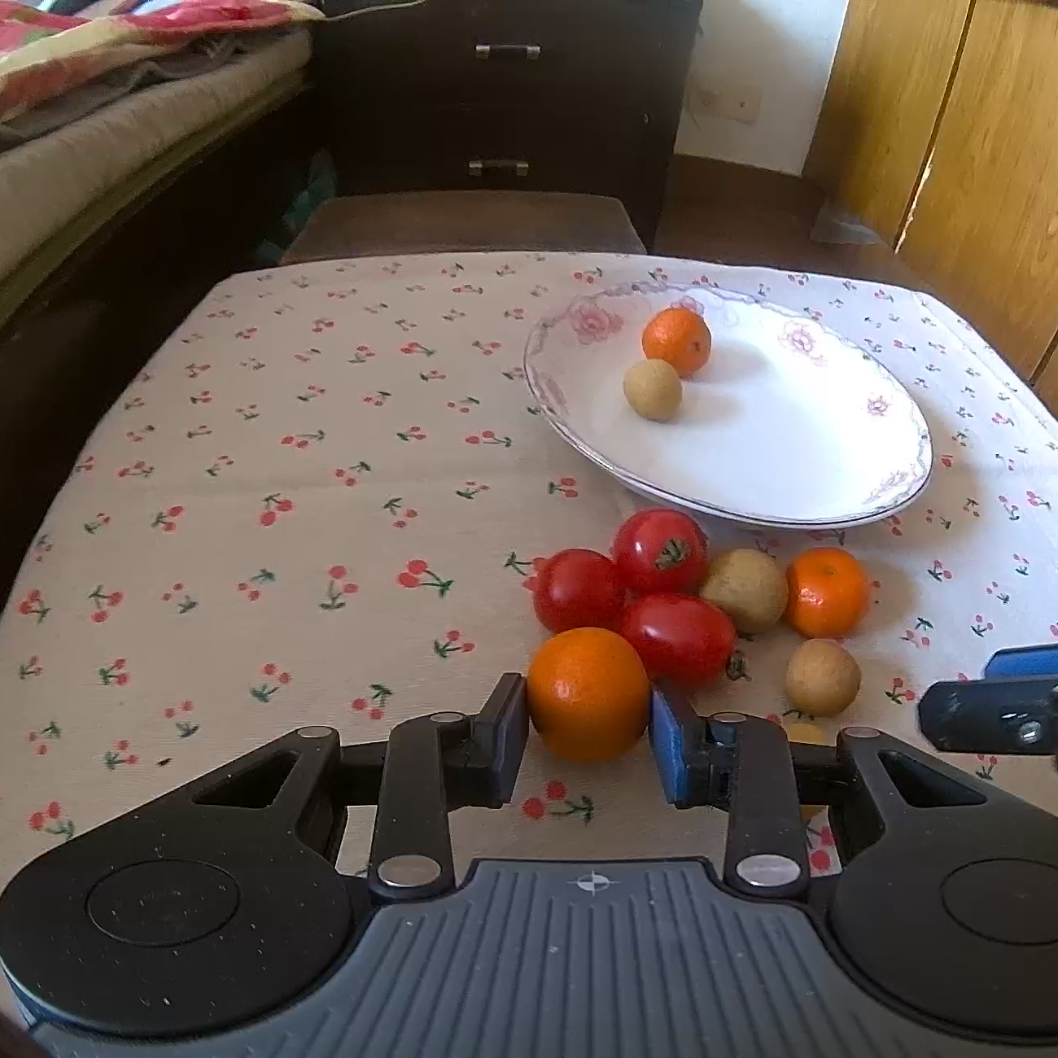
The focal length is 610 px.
At a constant speed, which of the tomato seen at (678, 640) or the brown fruit seen at (653, 389) would the camera reach sooner if heading straight for it?
A: the brown fruit
B: the tomato
B
Making a collage where they overlap and the real depth order is kept, which of the tomato seen at (678, 640) or the brown fruit seen at (653, 389) goes in front?
A: the tomato
B: the brown fruit
A
If a gradient fades the image to black at its top edge, which of the brown fruit seen at (653, 389) or the tomato seen at (678, 640) would be dimmed more?
A: the tomato
B: the brown fruit
B
